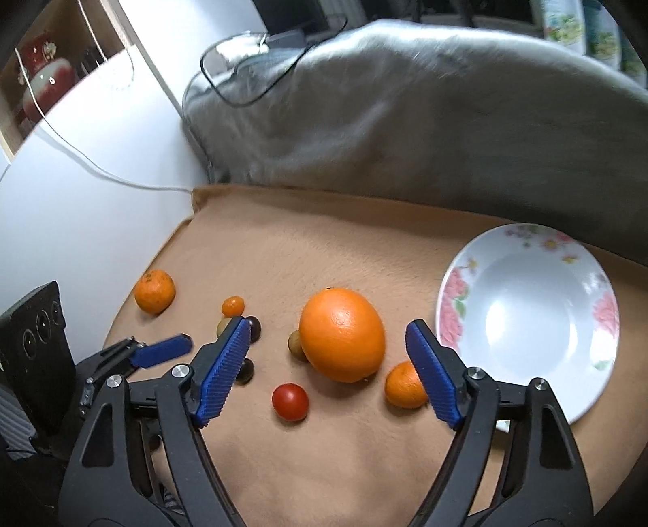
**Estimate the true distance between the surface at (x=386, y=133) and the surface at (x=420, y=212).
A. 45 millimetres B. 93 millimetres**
B. 93 millimetres

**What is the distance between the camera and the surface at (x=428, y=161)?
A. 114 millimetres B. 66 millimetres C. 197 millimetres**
C. 197 millimetres

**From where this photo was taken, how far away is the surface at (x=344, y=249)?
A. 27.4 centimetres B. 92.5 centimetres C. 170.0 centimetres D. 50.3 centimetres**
A. 27.4 centimetres

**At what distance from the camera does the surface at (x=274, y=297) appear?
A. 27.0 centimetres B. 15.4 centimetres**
A. 27.0 centimetres

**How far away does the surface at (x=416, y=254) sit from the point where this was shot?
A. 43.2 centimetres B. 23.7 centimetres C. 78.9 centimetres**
B. 23.7 centimetres

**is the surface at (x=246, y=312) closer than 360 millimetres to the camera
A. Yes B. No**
A. Yes

